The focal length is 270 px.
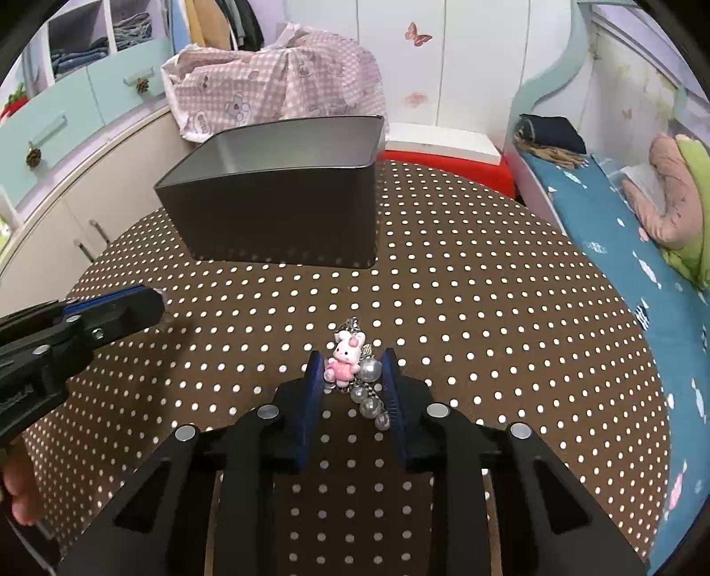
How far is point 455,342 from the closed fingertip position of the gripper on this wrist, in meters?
0.056

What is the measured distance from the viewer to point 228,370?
13.4 cm

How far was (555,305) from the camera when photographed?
0.143 m

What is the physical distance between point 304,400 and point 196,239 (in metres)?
0.149

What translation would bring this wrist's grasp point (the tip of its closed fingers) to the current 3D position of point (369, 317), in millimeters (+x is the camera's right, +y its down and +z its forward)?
(10, -25, 20)

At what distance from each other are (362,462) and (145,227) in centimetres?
30.2

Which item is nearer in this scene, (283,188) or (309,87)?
(283,188)

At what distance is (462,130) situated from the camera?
3.784 ft

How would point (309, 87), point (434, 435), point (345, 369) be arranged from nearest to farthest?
point (434, 435)
point (345, 369)
point (309, 87)

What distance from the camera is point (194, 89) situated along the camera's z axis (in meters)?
0.552

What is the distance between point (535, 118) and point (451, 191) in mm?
1214

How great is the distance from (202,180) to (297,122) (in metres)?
0.098

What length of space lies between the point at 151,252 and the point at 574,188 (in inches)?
49.65

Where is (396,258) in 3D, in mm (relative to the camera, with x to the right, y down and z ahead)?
(30, -23, 174)

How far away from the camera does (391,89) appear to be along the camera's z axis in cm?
107.4

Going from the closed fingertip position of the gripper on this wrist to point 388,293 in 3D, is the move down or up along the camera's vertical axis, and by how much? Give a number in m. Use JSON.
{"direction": "up", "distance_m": 0.037}

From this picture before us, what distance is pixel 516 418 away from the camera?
10.7 cm

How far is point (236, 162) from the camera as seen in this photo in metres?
0.203

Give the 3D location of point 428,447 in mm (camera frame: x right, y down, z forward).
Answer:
(21, 41, 64)

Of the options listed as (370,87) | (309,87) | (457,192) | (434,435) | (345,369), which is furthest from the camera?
(370,87)

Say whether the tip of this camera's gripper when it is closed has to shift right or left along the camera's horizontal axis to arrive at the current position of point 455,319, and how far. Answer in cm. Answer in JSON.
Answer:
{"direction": "right", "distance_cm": 5.8}

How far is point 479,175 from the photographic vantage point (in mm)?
1010

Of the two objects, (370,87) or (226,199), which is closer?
(226,199)

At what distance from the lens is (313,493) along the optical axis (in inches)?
3.78

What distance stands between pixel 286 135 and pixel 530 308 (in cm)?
21.7

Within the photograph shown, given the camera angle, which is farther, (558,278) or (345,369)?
(558,278)

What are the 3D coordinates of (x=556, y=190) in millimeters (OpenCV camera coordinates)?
(759, -387, 743)
